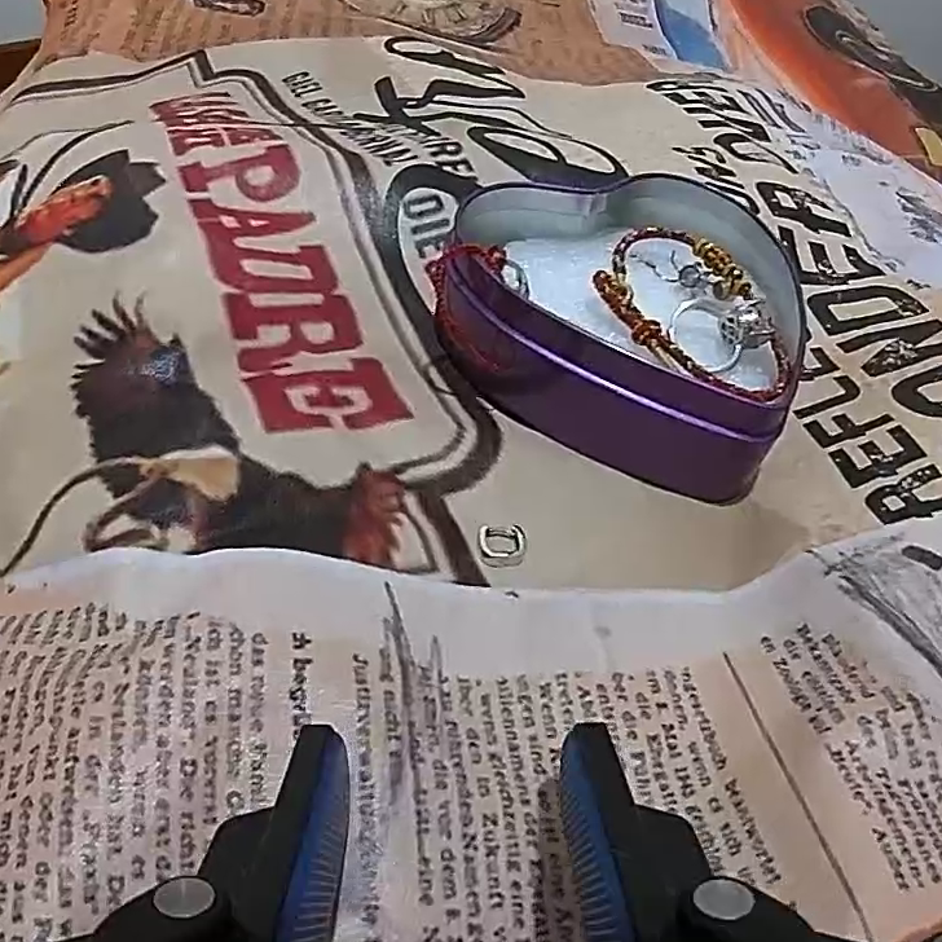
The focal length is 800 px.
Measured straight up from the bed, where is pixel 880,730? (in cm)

approx. 2.3 centimetres

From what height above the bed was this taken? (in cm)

approx. 12.7 centimetres

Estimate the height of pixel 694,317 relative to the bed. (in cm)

approx. 2.1 centimetres

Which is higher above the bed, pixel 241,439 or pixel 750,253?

pixel 750,253

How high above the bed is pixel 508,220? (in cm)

approx. 2.3 centimetres

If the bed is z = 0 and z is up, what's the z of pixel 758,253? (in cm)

approx. 3.1 centimetres

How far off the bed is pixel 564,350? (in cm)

approx. 1.9 centimetres

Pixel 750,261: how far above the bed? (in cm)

approx. 2.9 centimetres

